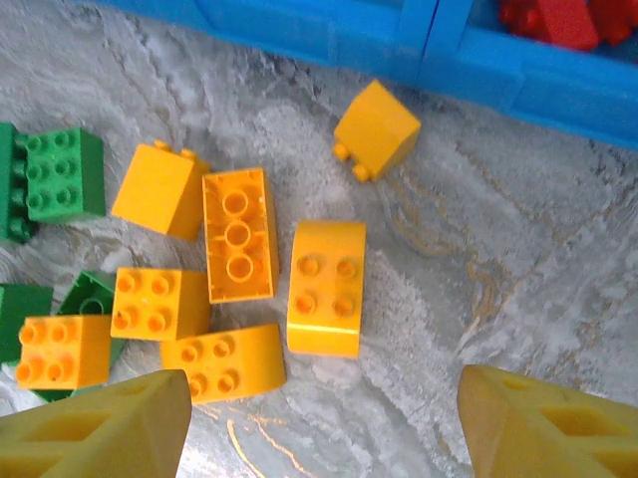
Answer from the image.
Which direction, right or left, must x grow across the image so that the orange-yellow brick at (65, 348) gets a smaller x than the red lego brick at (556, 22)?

Right

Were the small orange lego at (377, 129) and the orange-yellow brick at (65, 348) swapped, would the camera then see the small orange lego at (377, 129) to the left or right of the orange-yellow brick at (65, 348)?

Left

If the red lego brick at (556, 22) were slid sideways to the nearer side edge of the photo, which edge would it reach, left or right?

Right

